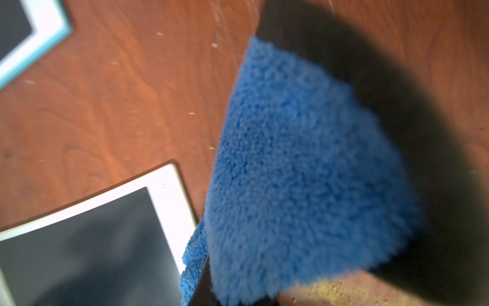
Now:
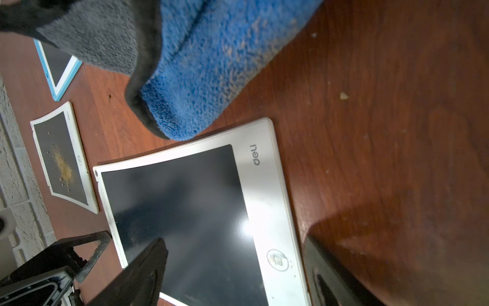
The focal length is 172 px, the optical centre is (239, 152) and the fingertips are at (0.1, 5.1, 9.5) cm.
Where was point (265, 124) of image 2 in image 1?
[171, 166]
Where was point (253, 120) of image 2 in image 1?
[162, 166]
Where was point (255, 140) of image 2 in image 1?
[164, 178]
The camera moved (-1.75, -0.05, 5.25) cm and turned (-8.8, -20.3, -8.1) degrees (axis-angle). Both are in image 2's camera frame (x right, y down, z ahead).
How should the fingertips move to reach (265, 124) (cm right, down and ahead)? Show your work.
In image 1: (171, 166)
Lens distortion: small
Corrected for the turn = (171, 166) rotated by (8.8, 20.3, 8.1) degrees = (236, 134)
Shift in x = 236 − 265 = -29 px
Pixels from centre = 236 − 239 = -3 px
Depth = (focal length × move right − pixels from centre × move ahead) ÷ shift = (172 × (-1.75) − (-3) × 5.25) ÷ (-29) = (-301 − (-15.75)) ÷ (-29) = -285.25 ÷ (-29) = 9.8 cm
Right of the camera = (x − centre x) × depth ÷ focal length = (265 − 239) × 9.8 ÷ 172 = 1.5 cm
Down from the camera = (y − centre y) × depth ÷ focal length = (124 − 152) × 9.8 ÷ 172 = -1.6 cm
Offset = (right, down, depth) − fingertips = (1.5, -1.6, 9.8) − (0.1, 5.1, 9.5) = (1.4, -6.7, 0.3) cm
Would the fingertips close on that exact spot? no
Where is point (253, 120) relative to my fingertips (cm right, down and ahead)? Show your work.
In image 1: (162, 166)
Lens distortion: small
Corrected for the turn = (162, 166) rotated by (8.8, 20.3, 8.1) degrees = (228, 133)
Shift in x = 228 − 253 = -25 px
Pixels from centre = 228 − 239 = -11 px
Depth = (focal length × move right − pixels from centre × move ahead) ÷ shift = (172 × (-1.75) − (-11) × 5.25) ÷ (-25) = (-301 − (-57.75)) ÷ (-25) = -243.25 ÷ (-25) = 9.7 cm
Right of the camera ≈ 0.8 cm
Down from the camera ≈ -1.6 cm
Offset = (right, down, depth) − fingertips = (0.8, -1.6, 9.7) − (0.1, 5.1, 9.5) = (0.7, -6.7, 0.2) cm
Would the fingertips close on that exact spot? no
